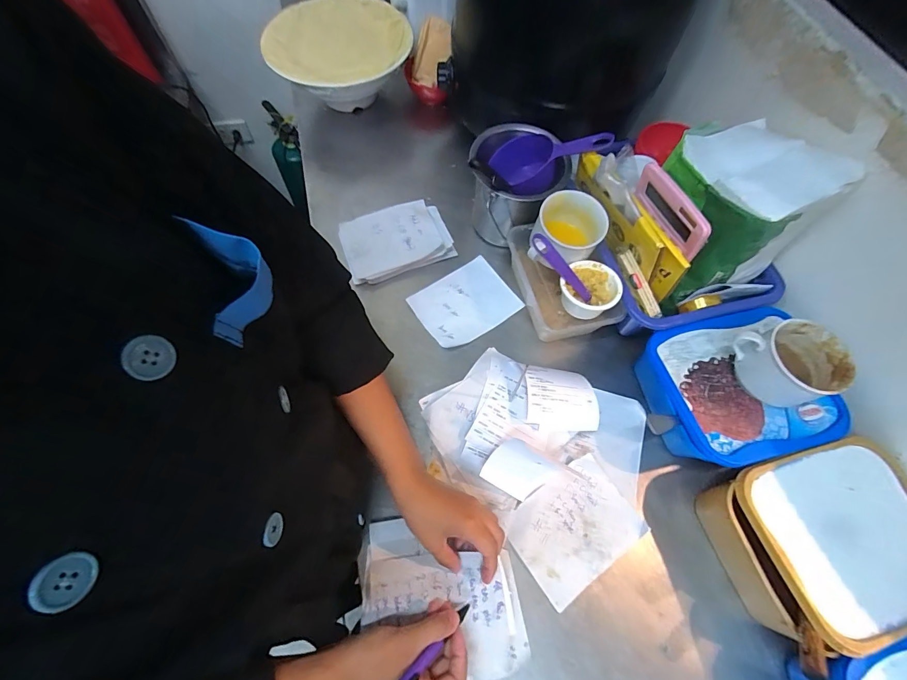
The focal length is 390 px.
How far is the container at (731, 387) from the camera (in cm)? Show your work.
Edges: (634, 372), (855, 372)
Physical size ~ 27.6 cm
Apparent size = 855 - 634 = 221 px
Depth = focal length * physical size / apparent size = 390 * 27.6 / 221 = 48.7 cm
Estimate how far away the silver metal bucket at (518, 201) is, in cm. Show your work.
Edges: (504, 124), (504, 248)
Physical size ~ 18.3 cm
Apparent size = 248 - 124 = 124 px
Depth = focal length * physical size / apparent size = 390 * 18.3 / 124 = 57.6 cm
